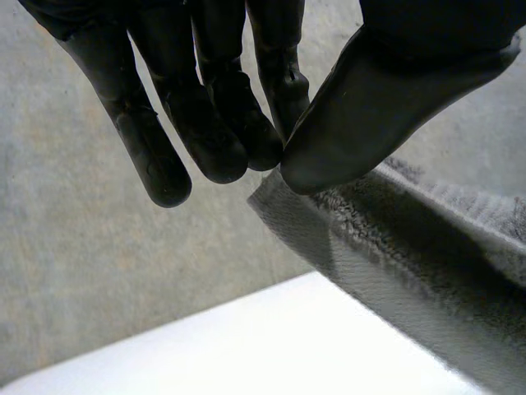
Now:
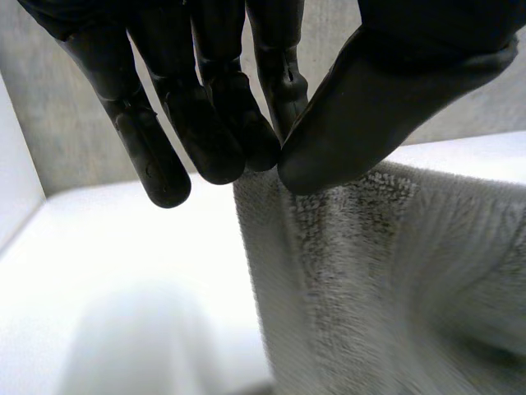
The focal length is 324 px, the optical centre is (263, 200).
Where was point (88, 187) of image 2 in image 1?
[38, 370]
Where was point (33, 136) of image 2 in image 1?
out of view
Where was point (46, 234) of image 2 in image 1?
out of view
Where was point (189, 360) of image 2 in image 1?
out of view
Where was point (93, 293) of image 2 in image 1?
out of view
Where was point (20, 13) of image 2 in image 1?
out of view
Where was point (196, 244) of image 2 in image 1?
out of view
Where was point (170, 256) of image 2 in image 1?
out of view
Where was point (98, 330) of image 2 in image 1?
out of view
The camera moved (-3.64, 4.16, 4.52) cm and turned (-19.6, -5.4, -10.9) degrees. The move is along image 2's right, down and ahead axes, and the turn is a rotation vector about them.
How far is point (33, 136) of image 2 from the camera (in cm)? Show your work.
Same point in image 1: out of view, so can't triangulate
Depth ≈ 56.7 cm
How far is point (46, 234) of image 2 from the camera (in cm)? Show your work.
Same point in image 1: out of view, so can't triangulate
Depth ≈ 45.6 cm
